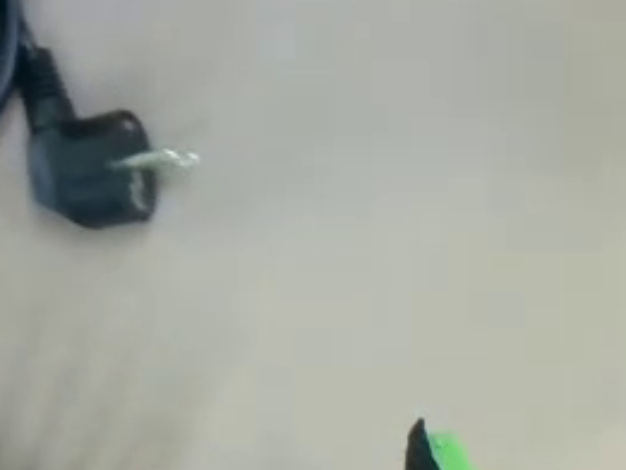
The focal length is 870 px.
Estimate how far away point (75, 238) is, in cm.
30.6
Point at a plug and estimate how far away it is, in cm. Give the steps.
Pixel: (97, 166)
Endpoints: (26, 115), (155, 206)
Size in pixels = √((155 − 26)² + (206 − 115)²) = 158 px
Real size ≈ 5.4 cm
Distance from the camera = focal length × real size ÷ size in pixels = 870 × 5.4 ÷ 158 = 29.7 cm
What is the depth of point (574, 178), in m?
0.30
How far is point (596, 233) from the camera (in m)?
0.30
